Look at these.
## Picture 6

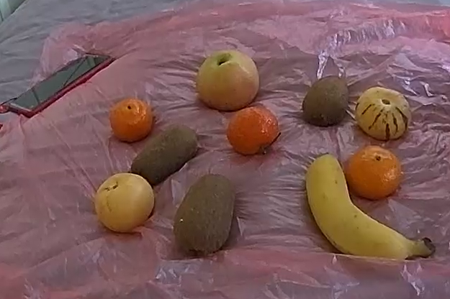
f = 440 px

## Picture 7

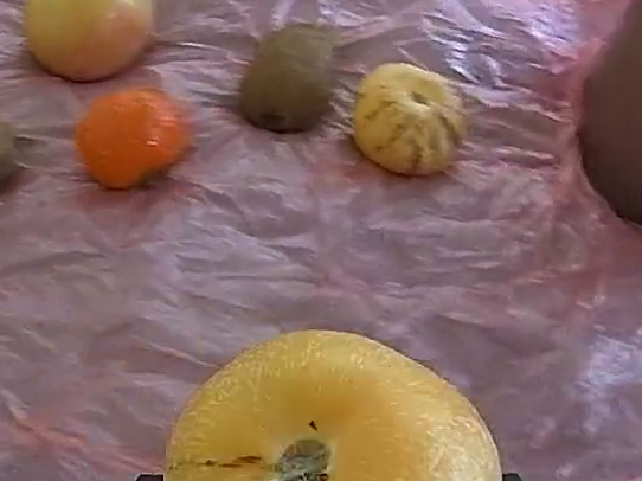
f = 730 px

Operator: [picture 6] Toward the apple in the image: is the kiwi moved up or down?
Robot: Up.
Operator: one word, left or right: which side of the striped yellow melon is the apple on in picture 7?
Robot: Left.
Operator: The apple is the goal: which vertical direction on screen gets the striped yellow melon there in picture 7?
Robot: Up.
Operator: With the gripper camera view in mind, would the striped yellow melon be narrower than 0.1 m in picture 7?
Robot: Yes.
